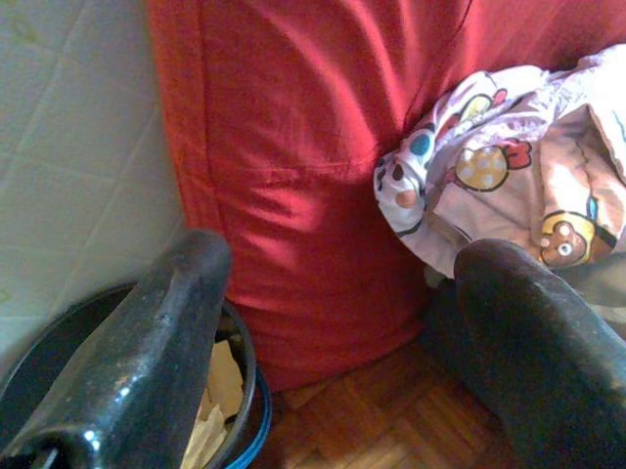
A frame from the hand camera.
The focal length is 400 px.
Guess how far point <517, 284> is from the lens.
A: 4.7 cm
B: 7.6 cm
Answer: B
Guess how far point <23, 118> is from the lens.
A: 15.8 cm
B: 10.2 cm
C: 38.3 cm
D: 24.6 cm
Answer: C
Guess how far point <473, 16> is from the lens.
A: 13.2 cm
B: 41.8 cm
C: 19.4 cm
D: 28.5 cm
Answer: B
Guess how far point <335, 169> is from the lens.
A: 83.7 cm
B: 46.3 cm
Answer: B
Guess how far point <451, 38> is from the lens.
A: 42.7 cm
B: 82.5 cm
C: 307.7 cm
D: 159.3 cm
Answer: A
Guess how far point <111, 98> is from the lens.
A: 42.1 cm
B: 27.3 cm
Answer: A
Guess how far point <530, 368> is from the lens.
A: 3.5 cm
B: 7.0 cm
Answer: B
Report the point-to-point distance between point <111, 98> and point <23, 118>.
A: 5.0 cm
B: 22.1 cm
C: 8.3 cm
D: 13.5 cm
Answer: C
